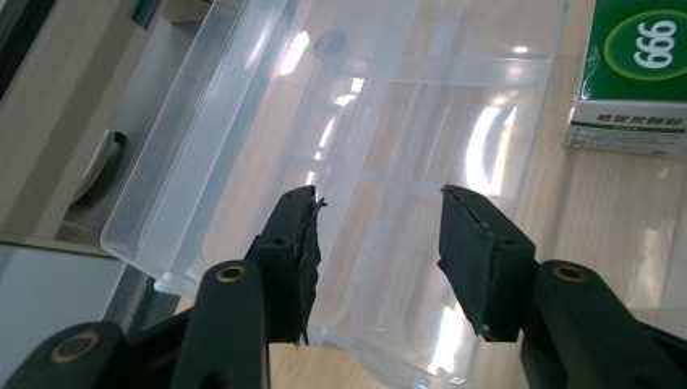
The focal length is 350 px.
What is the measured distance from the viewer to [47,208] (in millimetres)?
1094

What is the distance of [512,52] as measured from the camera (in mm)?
355

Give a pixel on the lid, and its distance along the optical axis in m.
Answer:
[365,162], 0.391 m

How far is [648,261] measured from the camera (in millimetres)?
259

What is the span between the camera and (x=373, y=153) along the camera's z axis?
39.1 centimetres

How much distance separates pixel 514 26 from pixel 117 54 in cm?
129.4

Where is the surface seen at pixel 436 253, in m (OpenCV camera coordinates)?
(0.086, 0.056, 0.328)

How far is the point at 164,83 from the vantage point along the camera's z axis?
168.3 centimetres

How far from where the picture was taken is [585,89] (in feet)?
0.79

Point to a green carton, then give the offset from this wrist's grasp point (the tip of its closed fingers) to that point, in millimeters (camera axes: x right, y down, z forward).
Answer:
(639, 73), offset (183, -86, 115)

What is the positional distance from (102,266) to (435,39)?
1.34 metres

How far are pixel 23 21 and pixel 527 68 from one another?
0.97m

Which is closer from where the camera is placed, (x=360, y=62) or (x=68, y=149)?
(x=360, y=62)

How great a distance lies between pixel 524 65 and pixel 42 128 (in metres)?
1.29

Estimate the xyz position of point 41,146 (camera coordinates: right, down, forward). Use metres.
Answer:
(-0.916, -0.143, 1.054)

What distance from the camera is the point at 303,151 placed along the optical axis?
17.04 inches

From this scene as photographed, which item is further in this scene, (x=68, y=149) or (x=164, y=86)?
(x=164, y=86)

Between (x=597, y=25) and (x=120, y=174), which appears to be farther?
(x=120, y=174)

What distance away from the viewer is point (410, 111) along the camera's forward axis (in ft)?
1.27
